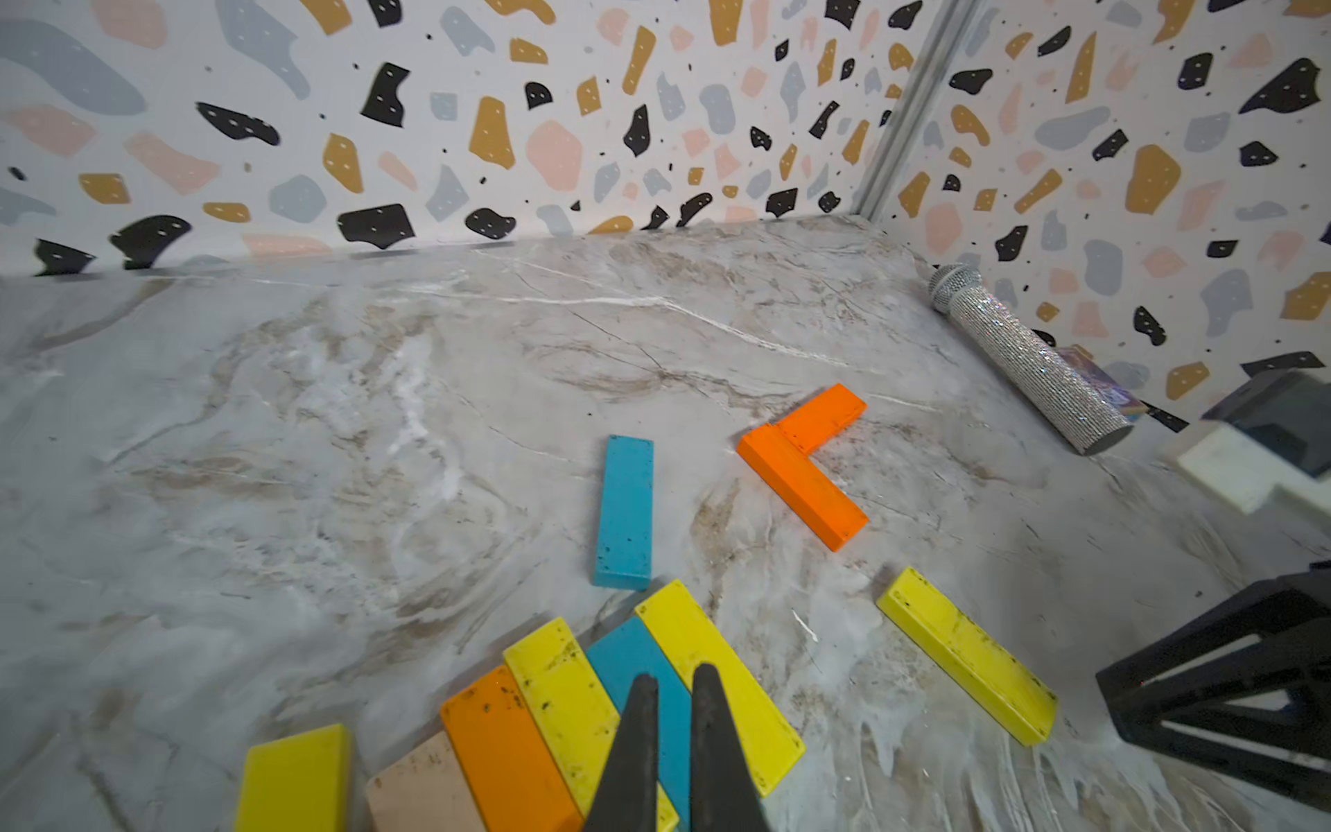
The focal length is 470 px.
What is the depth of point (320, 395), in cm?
28.9
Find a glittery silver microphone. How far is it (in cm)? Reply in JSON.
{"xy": [1088, 420], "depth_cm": 39.0}
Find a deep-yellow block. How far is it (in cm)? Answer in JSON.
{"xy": [570, 706], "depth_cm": 19.4}
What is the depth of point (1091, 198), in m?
0.524
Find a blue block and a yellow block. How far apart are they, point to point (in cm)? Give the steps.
Blue block: pixel (626, 492), depth ~ 27.0 cm
Yellow block: pixel (959, 645), depth ~ 24.7 cm
Gap across the image ~ 19.2 cm
Depth gap = 27.0 - 24.7 = 2.3 cm
Total distance = sqrt(gap across the image**2 + depth gap**2) = sqrt(19.2**2 + 2.3**2) = 19.3 cm
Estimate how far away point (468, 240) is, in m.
0.464
